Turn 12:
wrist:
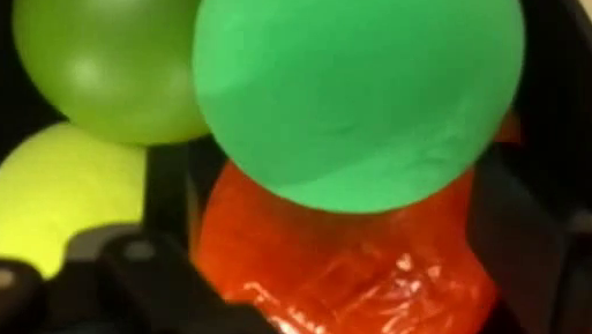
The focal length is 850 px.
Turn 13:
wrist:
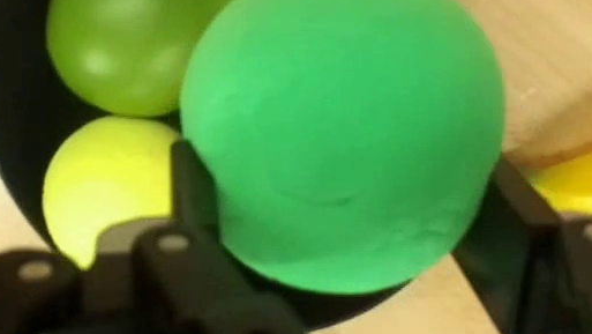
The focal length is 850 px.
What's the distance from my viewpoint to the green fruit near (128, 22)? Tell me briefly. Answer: Estimated at 10.3 inches.
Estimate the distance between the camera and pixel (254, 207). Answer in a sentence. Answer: The depth is 5.9 inches.
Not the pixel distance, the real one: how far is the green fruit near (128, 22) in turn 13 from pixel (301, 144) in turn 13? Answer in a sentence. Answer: I get 5.3 inches.
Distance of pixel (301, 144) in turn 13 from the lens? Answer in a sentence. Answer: It's roughly 5.7 inches from the lens.
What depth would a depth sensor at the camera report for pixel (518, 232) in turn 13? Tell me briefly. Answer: 5.6 inches.
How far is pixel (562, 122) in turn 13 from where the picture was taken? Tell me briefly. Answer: 12.6 inches.
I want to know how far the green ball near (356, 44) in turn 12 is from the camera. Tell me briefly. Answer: Looks like 5.6 inches.
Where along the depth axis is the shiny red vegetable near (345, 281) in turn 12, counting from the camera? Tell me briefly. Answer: 7.6 inches.
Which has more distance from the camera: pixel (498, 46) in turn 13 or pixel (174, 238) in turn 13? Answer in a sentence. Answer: Pixel (498, 46) in turn 13 is farther.
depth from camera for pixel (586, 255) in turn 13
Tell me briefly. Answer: Around 4.9 inches.
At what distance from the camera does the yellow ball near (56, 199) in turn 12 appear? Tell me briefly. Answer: Looks like 7.4 inches.
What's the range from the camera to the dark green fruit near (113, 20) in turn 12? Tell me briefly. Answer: Estimated at 6.7 inches.
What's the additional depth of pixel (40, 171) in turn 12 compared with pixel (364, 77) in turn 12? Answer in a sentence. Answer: Pixel (40, 171) in turn 12 sits 1.9 inches further back.
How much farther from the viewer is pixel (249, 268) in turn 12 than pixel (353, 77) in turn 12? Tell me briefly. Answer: Close to 2.0 inches.
